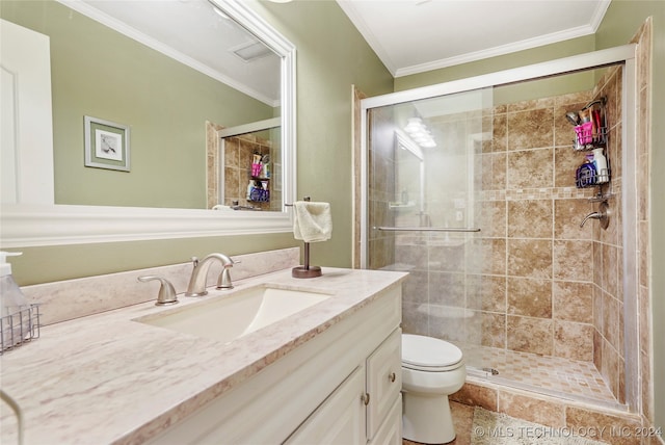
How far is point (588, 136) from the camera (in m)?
1.985
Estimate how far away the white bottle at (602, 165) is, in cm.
188.3
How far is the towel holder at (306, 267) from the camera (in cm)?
123.7
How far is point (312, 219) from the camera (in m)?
1.281
